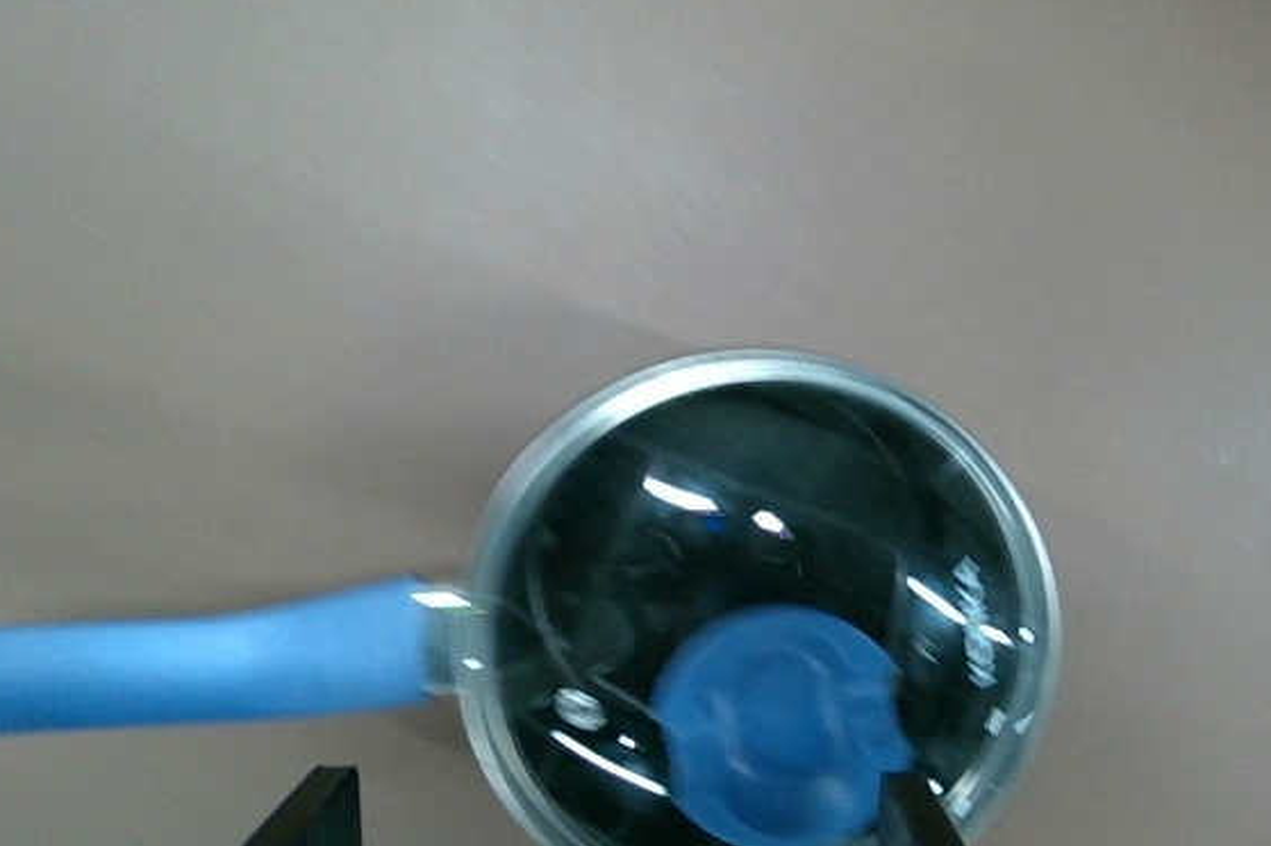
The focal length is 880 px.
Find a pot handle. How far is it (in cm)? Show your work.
Pixel: (173, 672)
Endpoints: (200, 616), (212, 722)
Apparent span = sqrt((212 - 200)**2 + (722 - 616)**2) = 107 px
Actual span ~ 2.9 cm
Depth = focal length * actual span / apparent span = 880 * 2.9 / 107 = 23.9 cm
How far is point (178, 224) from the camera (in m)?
0.313
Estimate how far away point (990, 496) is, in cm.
25.6
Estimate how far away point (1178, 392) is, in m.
0.341
